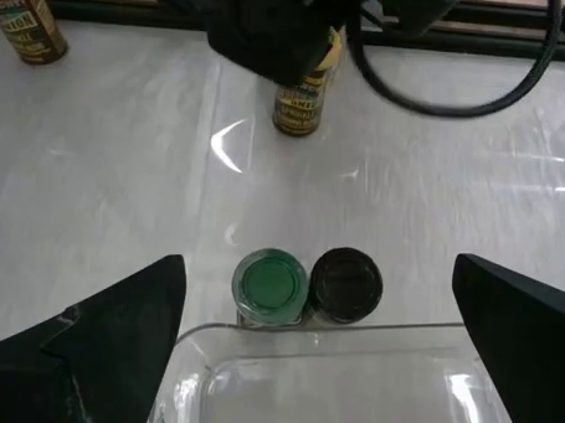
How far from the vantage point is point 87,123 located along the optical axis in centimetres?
39.9

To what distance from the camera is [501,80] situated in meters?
0.464

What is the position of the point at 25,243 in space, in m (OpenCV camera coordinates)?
(-0.217, 0.027, 0.345)

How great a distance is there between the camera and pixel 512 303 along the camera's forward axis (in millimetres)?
85

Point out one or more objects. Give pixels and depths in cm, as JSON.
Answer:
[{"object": "tray", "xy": [329, 371], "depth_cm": 31.9}]

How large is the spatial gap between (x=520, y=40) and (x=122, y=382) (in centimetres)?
56.3

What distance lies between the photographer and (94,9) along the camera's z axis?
1.462 feet

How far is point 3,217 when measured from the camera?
0.353 metres

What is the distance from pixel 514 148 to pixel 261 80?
280 millimetres

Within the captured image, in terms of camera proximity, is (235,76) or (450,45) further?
(450,45)

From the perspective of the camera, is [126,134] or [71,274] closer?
[71,274]

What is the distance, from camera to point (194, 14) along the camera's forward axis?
0.445 meters

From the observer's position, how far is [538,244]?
379 mm

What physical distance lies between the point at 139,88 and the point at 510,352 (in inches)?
16.51

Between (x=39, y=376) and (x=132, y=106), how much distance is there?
40.1 centimetres

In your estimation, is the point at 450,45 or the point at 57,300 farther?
the point at 450,45

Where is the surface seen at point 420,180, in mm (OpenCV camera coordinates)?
(136, -31, 399)

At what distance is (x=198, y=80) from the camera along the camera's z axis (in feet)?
1.414
